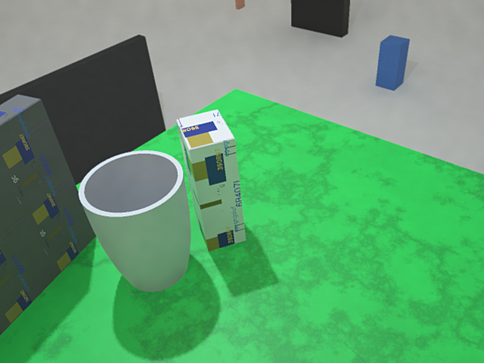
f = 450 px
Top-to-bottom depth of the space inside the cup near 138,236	9.7 cm
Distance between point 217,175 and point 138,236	8.0 cm
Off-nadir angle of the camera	51°
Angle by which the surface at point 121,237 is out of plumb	2°
